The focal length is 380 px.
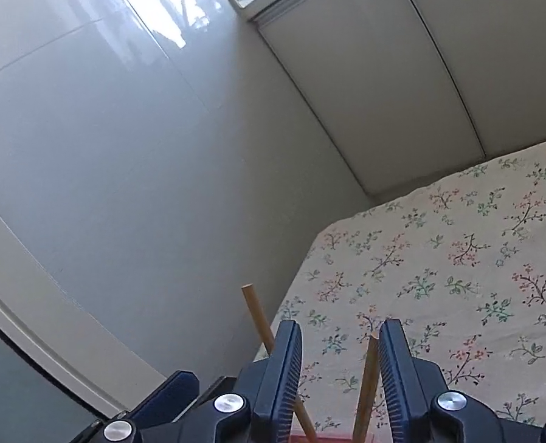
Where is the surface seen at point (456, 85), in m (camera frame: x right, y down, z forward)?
(0.459, -0.360, 0.836)

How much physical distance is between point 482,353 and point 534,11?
0.815 metres

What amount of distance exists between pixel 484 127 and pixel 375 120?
0.310m

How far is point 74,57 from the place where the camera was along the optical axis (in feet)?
1.763

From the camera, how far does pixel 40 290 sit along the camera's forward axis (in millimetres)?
324

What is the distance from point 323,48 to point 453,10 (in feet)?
1.177

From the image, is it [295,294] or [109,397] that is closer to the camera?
[109,397]

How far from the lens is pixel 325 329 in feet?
1.588

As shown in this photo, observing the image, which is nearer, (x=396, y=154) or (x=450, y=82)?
(x=450, y=82)

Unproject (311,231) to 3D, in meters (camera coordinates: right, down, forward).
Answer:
(0.095, 0.024, 0.919)

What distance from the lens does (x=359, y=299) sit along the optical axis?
485 millimetres

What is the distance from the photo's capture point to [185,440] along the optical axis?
2.64 inches

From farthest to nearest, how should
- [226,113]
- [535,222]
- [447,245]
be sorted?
[226,113] → [447,245] → [535,222]

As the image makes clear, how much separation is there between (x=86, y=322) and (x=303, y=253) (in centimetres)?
58.9

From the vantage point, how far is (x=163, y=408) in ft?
0.594

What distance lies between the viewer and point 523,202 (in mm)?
405

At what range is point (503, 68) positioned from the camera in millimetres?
747

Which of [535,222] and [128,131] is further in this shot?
[128,131]

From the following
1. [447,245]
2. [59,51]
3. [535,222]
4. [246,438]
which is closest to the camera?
[246,438]

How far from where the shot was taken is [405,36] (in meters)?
0.811

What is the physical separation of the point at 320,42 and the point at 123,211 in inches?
26.76

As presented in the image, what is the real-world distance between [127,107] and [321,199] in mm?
564

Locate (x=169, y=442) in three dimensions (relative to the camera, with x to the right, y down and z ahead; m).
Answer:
(-0.025, 0.048, 0.070)
